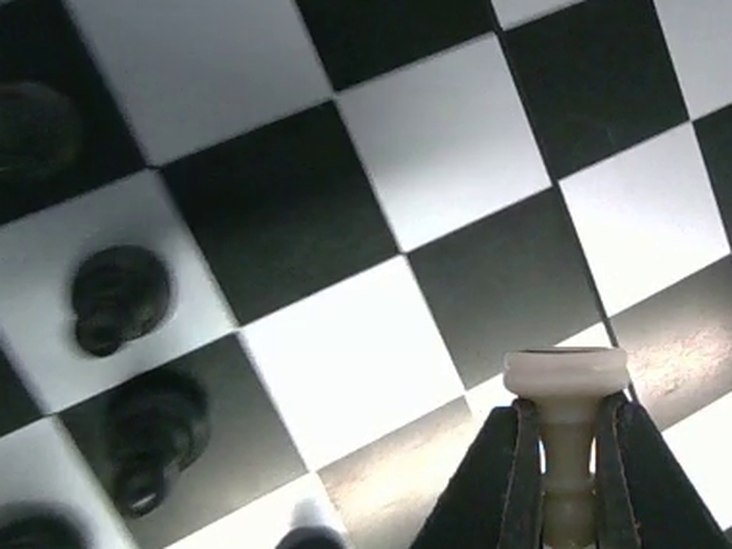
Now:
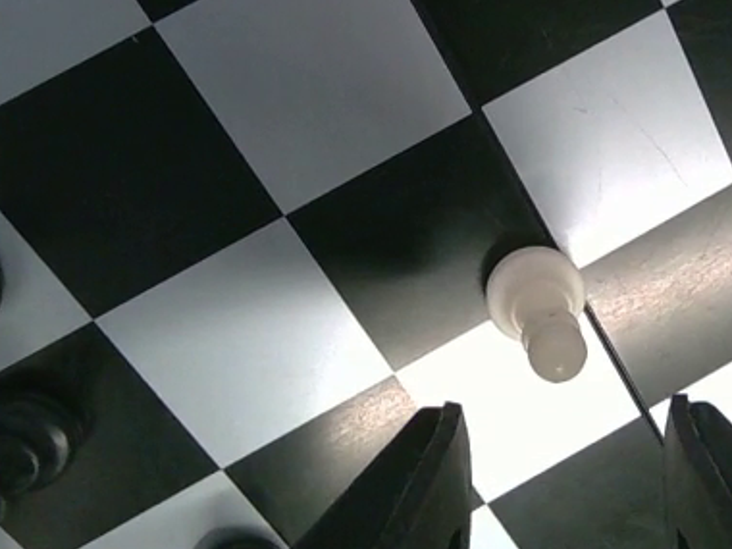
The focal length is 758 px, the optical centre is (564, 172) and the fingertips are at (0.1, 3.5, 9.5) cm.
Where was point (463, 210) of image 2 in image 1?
[534, 261]
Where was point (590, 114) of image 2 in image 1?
[633, 194]
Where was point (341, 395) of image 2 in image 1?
[423, 409]
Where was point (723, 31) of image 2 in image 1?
[728, 142]
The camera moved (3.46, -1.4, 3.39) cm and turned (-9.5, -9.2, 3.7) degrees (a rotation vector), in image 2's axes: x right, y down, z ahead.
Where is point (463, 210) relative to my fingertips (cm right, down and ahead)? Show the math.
In image 1: (534, 261)
Lens distortion: small
Without the rotation = (534, 261) rotated by (9.5, 9.2, -3.7) degrees = (658, 133)
Disparity in x = 658 - 463 = 195 px
Pixels from centre = 658 - 564 = 94 px
Depth = (focal length · move right - pixels from centre · move ahead) / disparity = (758 · 3.46 - 94 · 3.39) / 195 = (2622.68 - 318.66) / 195 = 2304.02 / 195 = 11.8 cm
Right of the camera = (x - centre x) · depth / focal length = (463 - 564) · 11.8 / 758 = -1.6 cm
Down from the camera = (y - centre y) · depth / focal length = (210 - 172) · 11.8 / 758 = 0.6 cm
From the fingertips = (right, down, depth) - fingertips = (-1.6, 0.6, 11.8) - (0.1, 3.5, 9.5) = (-1.7, -2.9, 2.3) cm
Between the fingers? no
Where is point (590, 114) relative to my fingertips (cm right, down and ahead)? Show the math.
In image 1: (633, 194)
Lens distortion: small
Without the rotation = (633, 194) rotated by (9.5, 9.2, -3.7) degrees = (757, 58)
Disparity in x = 757 - 590 = 167 px
Pixels from centre = 757 - 564 = 193 px
Depth = (focal length · move right - pixels from centre · move ahead) / disparity = (758 · 3.46 - 193 · 3.39) / 167 = (2622.68 - 654.27) / 167 = 1968.41 / 167 = 11.8 cm
Right of the camera = (x - centre x) · depth / focal length = (590 - 564) · 11.8 / 758 = 0.4 cm
Down from the camera = (y - centre y) · depth / focal length = (114 - 172) · 11.8 / 758 = -0.9 cm
From the fingertips = (right, down, depth) - fingertips = (0.4, -0.9, 11.8) - (0.1, 3.5, 9.5) = (0.3, -4.4, 2.3) cm
Between the fingers? no
